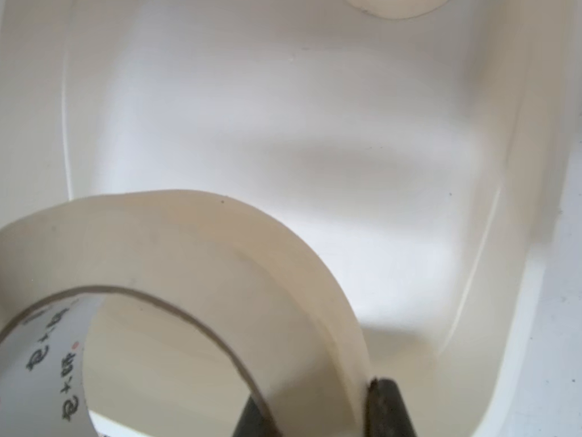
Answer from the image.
**Question:** In the actual world, the spot at (159,25) is how far from the spot at (55,173) (centimeters)?
**Answer:** 13.8

**Question:** Hey, which is nearer the camera, the spot at (377,372) or the spot at (159,25)?
**Answer:** spot at (377,372)

**Question:** Who's farther from the camera here, the spot at (0,422) or the spot at (78,210)?
**Answer:** spot at (0,422)

**Question:** From the viewpoint of this shot, is the spot at (326,403) under 4.5 cm away? (Y/N)
**Answer:** N

**Question:** Estimate depth: the spot at (55,173). Answer in centimeters.
**Answer:** 30.8

**Question:** I want to know how far the spot at (164,170) is from the camera. Answer in centimeters.
**Answer:** 31.0

